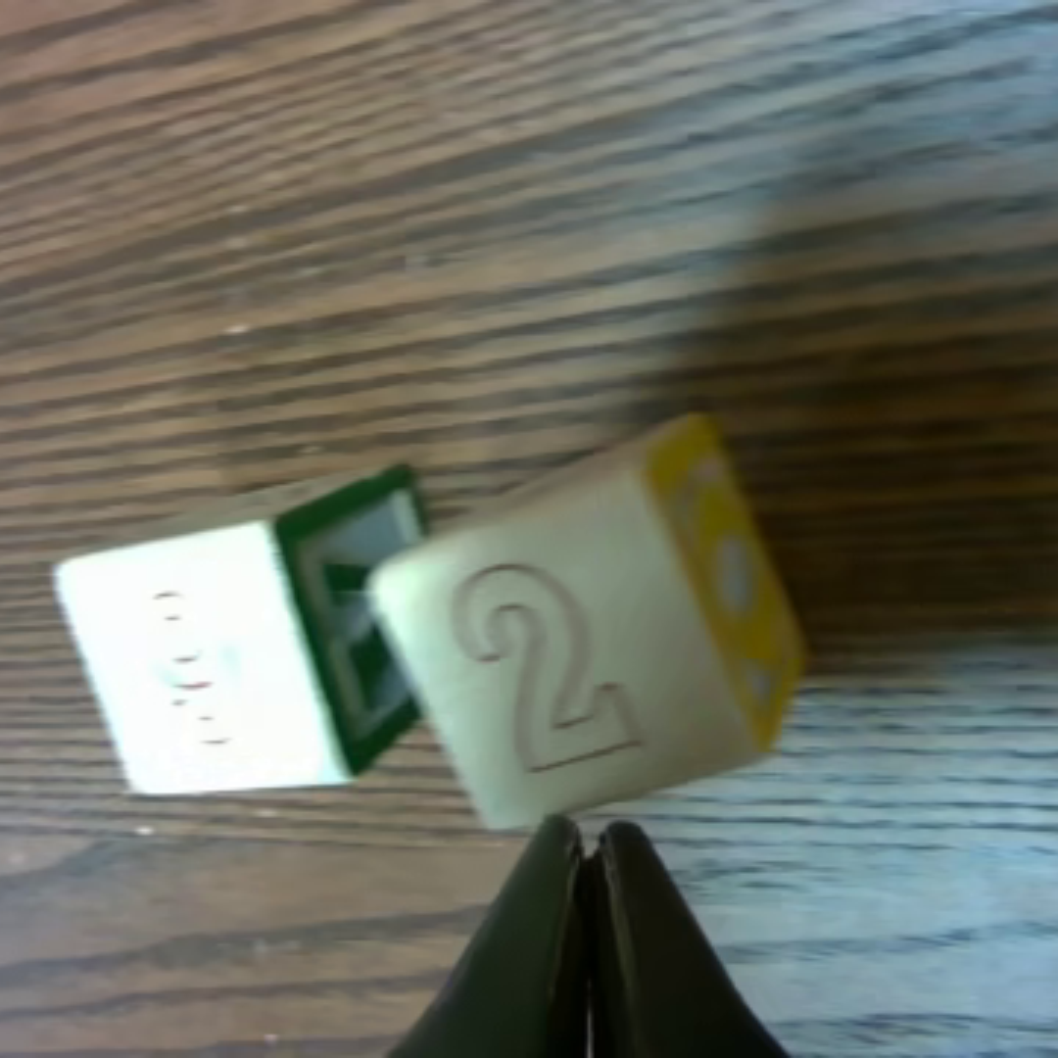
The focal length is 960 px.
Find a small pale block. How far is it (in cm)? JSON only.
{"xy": [589, 621], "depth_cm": 8.6}
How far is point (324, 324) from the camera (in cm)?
12.1
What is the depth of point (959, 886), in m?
0.114
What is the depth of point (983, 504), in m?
0.101
